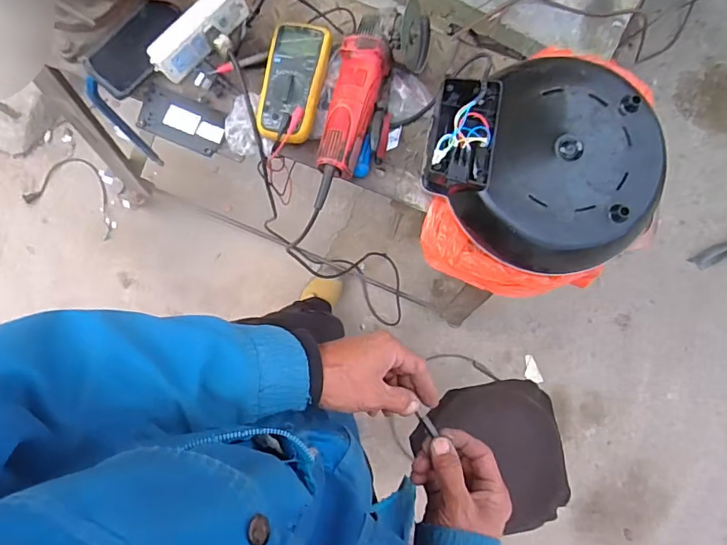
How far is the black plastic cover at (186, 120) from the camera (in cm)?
74.6
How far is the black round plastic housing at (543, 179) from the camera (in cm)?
68.7
